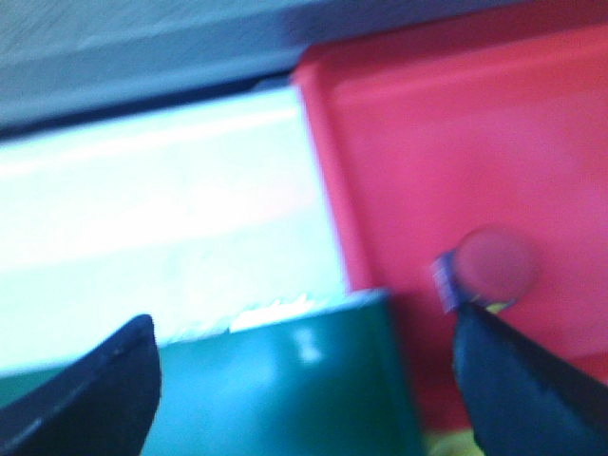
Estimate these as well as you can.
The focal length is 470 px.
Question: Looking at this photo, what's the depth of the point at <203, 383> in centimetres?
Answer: approximately 22.6 centimetres

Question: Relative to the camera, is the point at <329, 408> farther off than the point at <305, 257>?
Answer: no

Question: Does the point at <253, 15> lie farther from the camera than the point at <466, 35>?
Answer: no

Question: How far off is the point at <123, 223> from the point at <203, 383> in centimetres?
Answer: approximately 14.6 centimetres

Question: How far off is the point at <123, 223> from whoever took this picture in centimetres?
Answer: approximately 32.5 centimetres

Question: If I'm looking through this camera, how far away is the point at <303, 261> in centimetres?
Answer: approximately 30.7 centimetres

